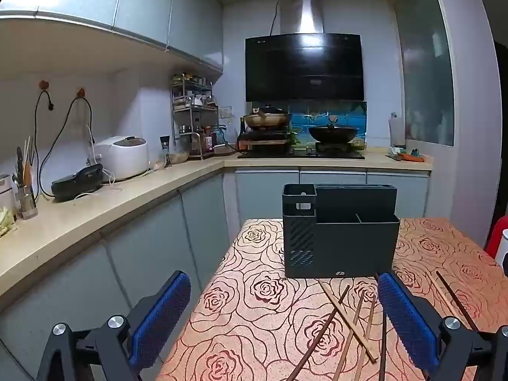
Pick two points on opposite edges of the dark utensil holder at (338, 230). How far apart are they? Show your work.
Real size ≈ 17.2 cm
Edges: (341, 185), (341, 277)
Size in pixels = 277 − 185 = 92 px
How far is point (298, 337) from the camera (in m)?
0.292
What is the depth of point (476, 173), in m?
0.821
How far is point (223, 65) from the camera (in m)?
1.600
